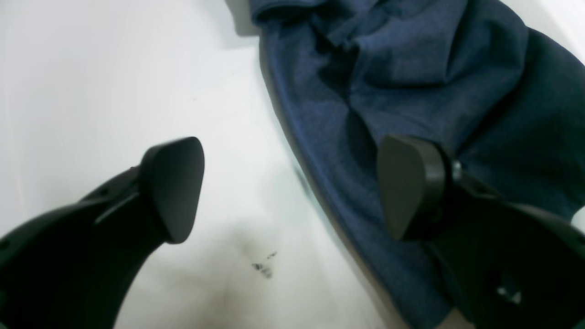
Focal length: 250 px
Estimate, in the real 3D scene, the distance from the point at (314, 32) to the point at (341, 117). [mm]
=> around 83 millimeters
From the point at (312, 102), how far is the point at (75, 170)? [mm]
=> around 195 millimeters
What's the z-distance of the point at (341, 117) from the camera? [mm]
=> around 202 millimeters
